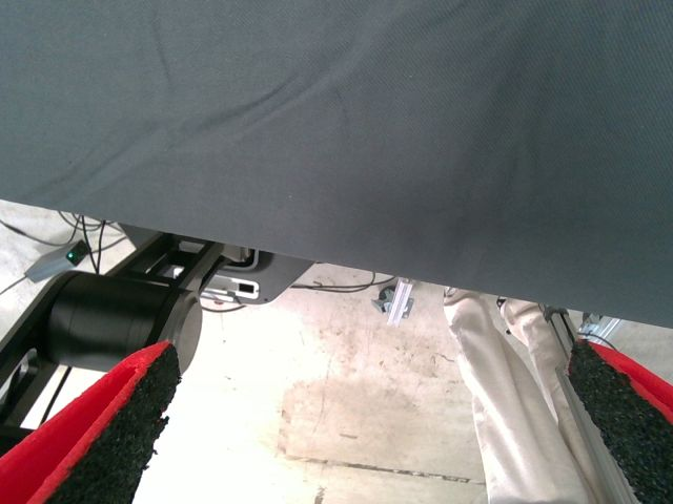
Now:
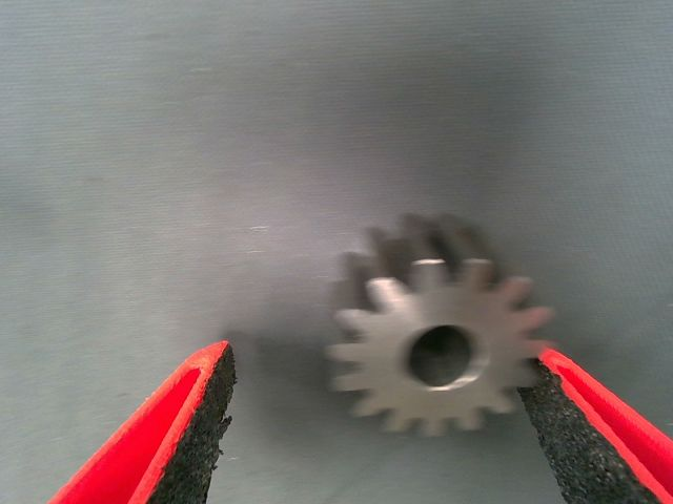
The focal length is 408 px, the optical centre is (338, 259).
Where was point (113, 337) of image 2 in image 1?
out of view
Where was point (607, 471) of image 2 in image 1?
on the gripper
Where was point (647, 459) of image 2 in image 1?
on the gripper
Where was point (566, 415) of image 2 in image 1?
on the gripper
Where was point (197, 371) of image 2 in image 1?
on the gripper
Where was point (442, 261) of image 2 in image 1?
out of view
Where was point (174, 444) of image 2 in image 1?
on the gripper
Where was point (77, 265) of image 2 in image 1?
out of view
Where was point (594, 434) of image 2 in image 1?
on the gripper
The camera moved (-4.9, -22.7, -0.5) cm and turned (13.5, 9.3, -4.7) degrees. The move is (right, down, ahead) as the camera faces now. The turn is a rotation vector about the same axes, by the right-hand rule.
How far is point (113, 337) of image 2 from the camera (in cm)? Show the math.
In image 1: out of view, so can't triangulate
Depth ≈ 10.3 cm
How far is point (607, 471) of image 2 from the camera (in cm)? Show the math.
In image 1: it moves with the camera, so can't triangulate
Depth ≈ 6.4 cm
